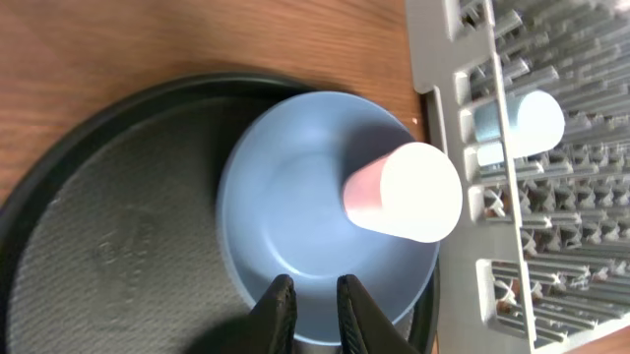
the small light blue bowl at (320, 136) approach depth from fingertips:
0.215 m
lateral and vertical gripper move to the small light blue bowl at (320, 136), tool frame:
0.003 m to the right, 0.025 m down
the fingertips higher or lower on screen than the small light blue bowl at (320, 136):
lower
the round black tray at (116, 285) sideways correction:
0.142 m to the left
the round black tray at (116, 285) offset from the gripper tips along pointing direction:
0.097 m
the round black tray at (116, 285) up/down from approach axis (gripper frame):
0.097 m down
